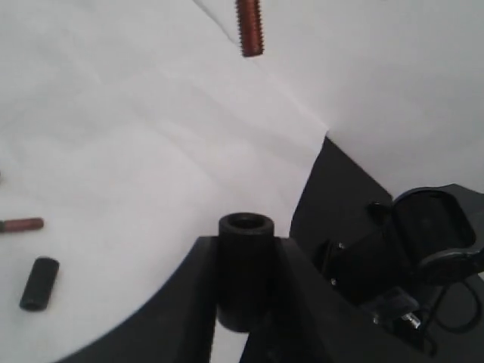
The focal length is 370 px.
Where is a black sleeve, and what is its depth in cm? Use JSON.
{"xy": [246, 272], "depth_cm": 10.2}
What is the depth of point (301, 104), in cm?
69.9
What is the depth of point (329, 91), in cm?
66.7
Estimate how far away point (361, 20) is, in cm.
58.2
